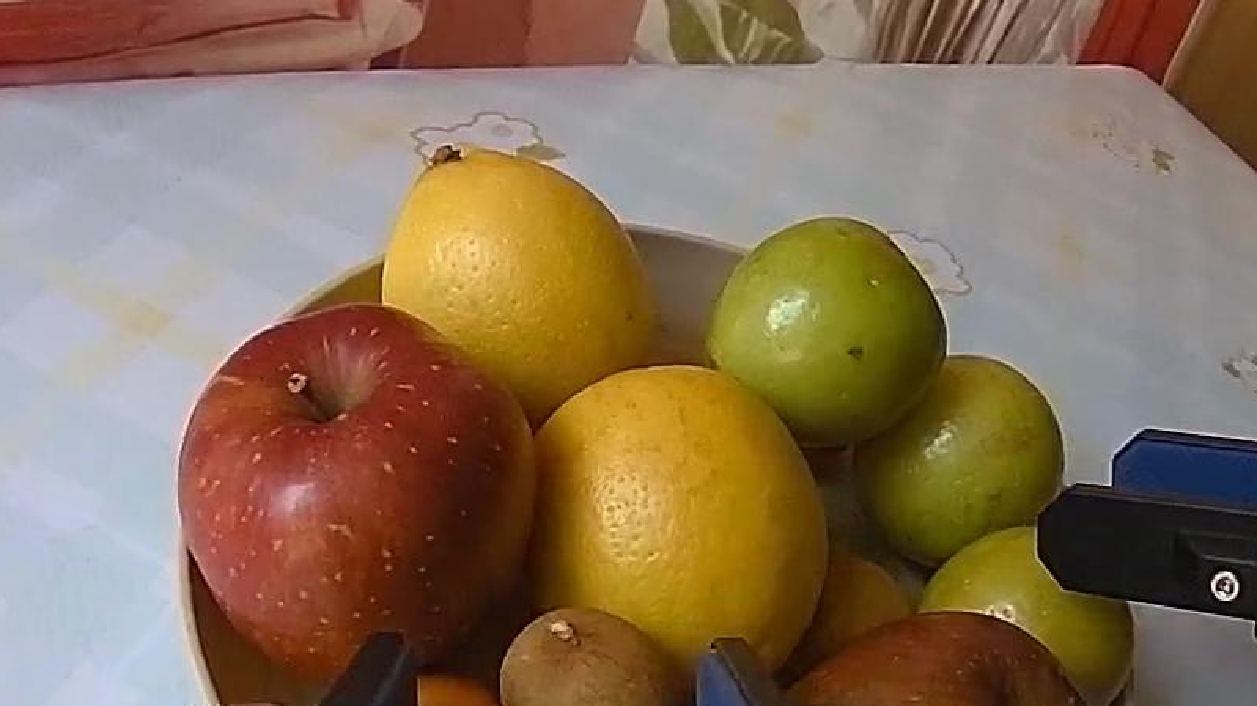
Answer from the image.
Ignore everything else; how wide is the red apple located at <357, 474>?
2.3 inches
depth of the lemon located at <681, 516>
7.6 inches
